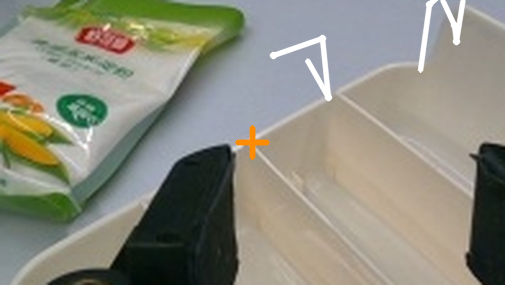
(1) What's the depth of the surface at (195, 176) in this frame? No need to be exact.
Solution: It's 9 cm away.
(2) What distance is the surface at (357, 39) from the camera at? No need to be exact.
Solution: About 39 cm.
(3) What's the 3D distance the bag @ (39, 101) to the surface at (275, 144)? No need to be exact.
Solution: Close to 13 cm.
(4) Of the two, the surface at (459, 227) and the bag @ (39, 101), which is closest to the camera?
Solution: The surface at (459, 227), I think.
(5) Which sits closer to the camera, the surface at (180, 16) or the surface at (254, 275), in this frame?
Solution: The surface at (254, 275) is in front.
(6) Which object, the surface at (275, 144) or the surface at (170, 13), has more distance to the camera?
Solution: That's the surface at (170, 13).
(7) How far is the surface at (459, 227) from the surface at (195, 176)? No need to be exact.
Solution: My estimate is 17 cm.
